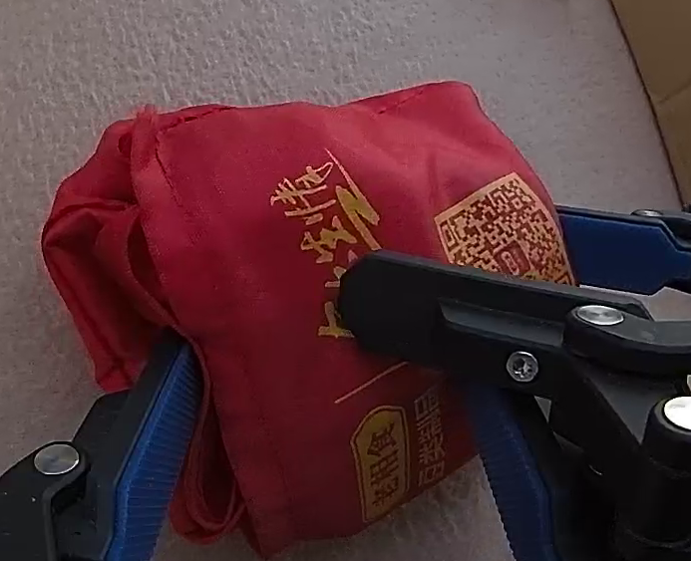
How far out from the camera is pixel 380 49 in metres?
0.210

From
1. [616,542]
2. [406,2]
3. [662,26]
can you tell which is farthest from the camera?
[662,26]

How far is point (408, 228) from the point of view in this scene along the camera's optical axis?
123mm

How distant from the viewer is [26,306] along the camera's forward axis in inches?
5.48

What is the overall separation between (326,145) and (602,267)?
2.98 inches

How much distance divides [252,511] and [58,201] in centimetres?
7.4

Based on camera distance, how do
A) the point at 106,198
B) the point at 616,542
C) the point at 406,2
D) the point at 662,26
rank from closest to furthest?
the point at 616,542, the point at 106,198, the point at 406,2, the point at 662,26

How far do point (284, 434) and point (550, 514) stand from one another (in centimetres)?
5.8

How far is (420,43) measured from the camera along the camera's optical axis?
21.9cm

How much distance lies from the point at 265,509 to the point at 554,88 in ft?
0.698

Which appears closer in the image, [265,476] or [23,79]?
[265,476]

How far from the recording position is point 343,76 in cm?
19.9

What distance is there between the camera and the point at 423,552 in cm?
16.9

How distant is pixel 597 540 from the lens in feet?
0.225

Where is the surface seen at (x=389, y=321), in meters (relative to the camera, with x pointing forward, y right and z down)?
(0.109, 0.008, 0.007)

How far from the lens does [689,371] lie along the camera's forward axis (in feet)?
0.239

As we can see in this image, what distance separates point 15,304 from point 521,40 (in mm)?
224

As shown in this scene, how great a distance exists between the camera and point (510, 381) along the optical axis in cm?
9.1

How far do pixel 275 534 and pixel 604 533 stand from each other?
2.98 inches

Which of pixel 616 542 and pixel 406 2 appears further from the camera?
pixel 406 2

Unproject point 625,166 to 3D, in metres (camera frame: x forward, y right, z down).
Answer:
(0.257, 0.128, -0.048)

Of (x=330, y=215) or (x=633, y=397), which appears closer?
(x=633, y=397)

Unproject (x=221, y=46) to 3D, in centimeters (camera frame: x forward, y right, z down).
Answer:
(18.1, -3.9, -7.3)
